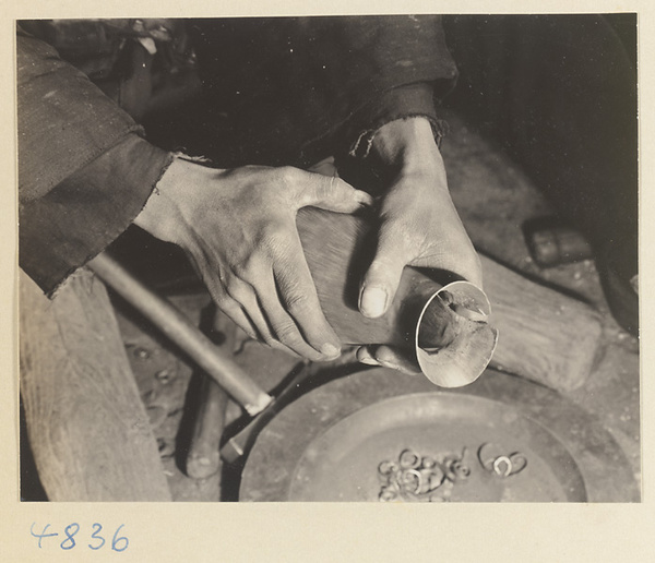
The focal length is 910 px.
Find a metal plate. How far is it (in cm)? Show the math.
Pixel: (436, 427)
Edges: (259, 440), (619, 446)
Size in the image = sqrt((619 - 259)^2 + (446 - 440)^2) = 360 px
Physical size ≈ 27.0 cm
Depth = focal length * physical size / size in the image = 910 * 27.0 / 360 = 68.2 cm
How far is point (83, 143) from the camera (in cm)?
52.8
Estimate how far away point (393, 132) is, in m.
0.584
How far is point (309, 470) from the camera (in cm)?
67.1
